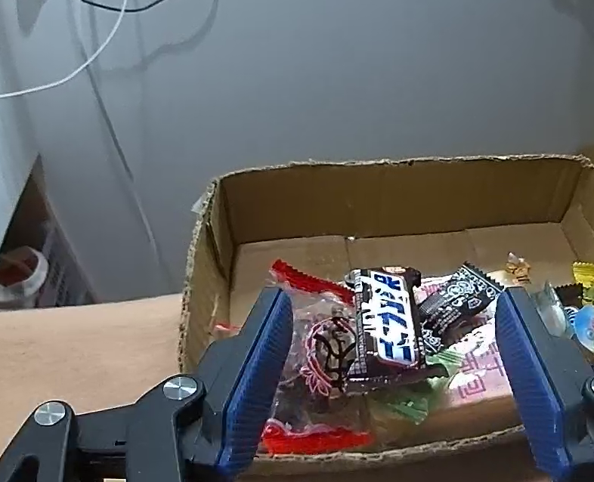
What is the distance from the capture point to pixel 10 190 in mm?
558

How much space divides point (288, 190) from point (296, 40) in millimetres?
376

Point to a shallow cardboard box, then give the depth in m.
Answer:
(388, 197), 0.297 m

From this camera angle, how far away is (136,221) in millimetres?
766

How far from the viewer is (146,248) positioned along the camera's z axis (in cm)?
81.0

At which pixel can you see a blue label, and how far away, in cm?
[385, 329], 19.9 cm

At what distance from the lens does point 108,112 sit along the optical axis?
0.62 metres

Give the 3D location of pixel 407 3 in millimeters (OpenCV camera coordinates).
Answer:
(141, -321, 557)

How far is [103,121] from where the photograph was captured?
62.9 cm

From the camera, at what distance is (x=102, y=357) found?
0.27 m

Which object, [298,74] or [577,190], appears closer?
[577,190]

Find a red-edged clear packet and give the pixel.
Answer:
(320, 348)

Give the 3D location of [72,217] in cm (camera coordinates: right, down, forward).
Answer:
(-39.5, -2.7, 74.3)

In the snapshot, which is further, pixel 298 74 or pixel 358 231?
pixel 298 74

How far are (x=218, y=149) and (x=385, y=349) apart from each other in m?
0.55

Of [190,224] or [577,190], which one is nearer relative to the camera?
[577,190]

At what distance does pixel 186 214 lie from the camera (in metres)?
0.77

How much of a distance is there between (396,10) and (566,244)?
0.42 meters

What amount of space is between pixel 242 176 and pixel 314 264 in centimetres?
7.3

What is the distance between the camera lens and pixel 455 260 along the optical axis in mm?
299
